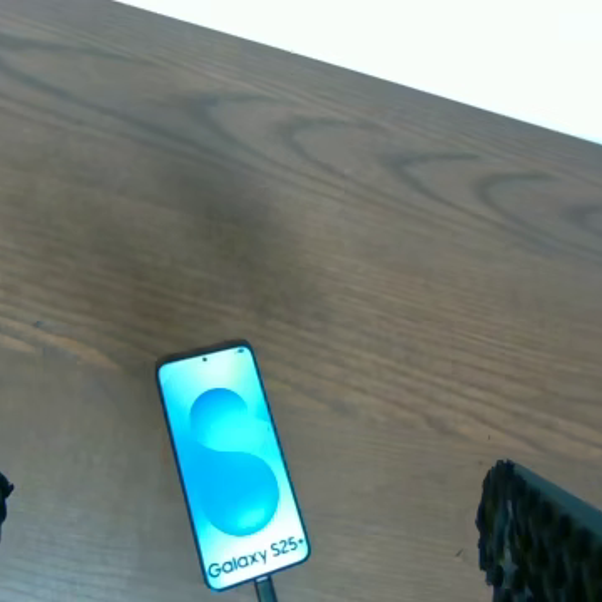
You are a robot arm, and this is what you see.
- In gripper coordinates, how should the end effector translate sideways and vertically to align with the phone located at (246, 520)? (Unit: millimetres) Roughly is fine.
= right 4, then down 224
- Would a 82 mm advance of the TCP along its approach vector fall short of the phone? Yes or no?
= yes
